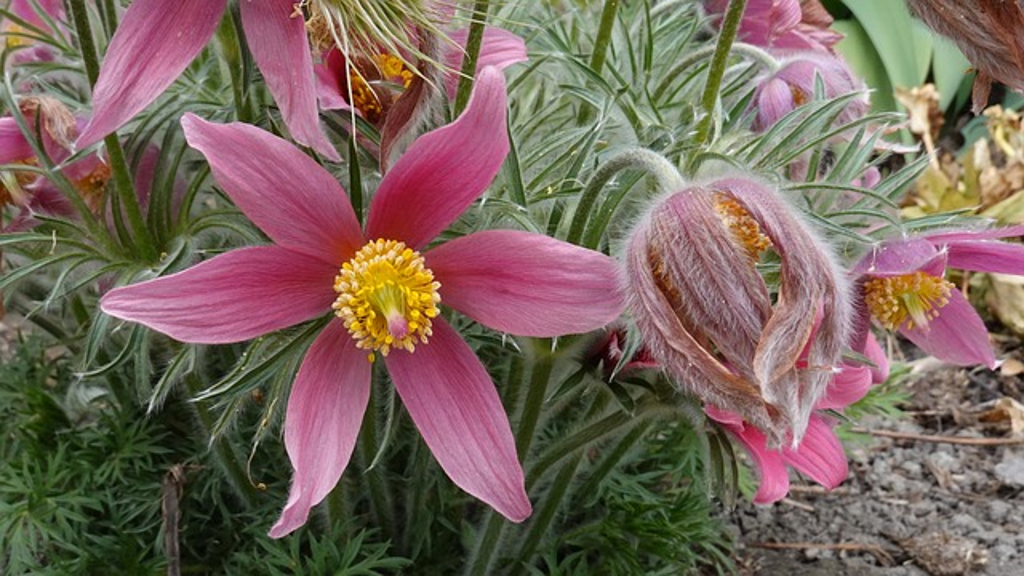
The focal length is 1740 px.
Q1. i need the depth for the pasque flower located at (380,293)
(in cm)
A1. Somewhere near 26.2 centimeters.

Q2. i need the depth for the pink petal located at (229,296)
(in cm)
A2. Somewhere near 25.8 centimeters.

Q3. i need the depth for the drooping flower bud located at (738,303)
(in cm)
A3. Somewhere near 24.6 centimeters.

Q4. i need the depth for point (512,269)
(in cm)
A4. Somewhere near 26.3 centimeters.

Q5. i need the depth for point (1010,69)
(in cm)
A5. Somewhere near 26.5 centimeters.

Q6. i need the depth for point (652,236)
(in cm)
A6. Somewhere near 25.3 centimeters.

